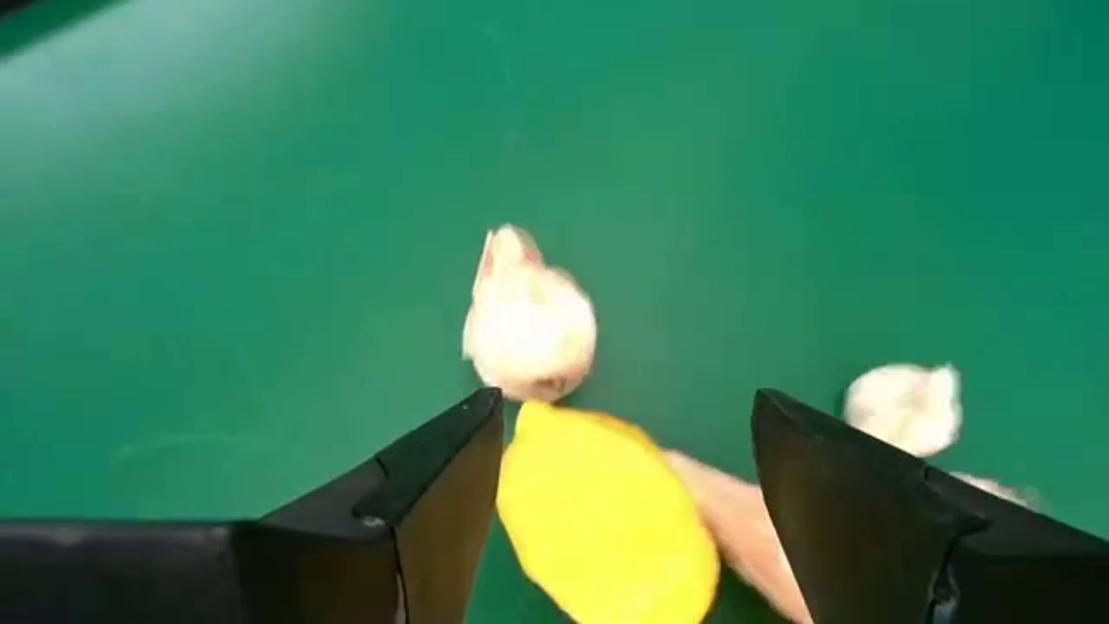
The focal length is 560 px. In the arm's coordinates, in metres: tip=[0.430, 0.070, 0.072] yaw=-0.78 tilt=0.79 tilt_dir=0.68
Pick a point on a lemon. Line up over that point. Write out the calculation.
Lemon: at (598, 522)
Where the gripper would land: (580, 456)
Gap right in the picture: about 0.005 m
Gap up in the picture: about -0.016 m
Picture right, in the arm's axes = (cos(yaw), sin(yaw)) = (cos(-0.78), sin(-0.78)) = (0.711, -0.703)
Picture up, in the arm's axes = (-sin(yaw), cos(yaw)) = (0.703, 0.711)
Move = gap right * picture right + gap up * picture up = 0.005 * (0.711, -0.703) + (-0.016) * (0.703, 0.711) = (-0.008, -0.015) m
Target = tip + move = (0.430, 0.070) + (-0.008, -0.015) = (0.422, 0.055) m
Length of the move = sqrt((-0.008)^2 + (-0.015)^2) = 0.017 m
Lined up to begin with (within 0.02 m)? 0.017 < 0.02, so yes
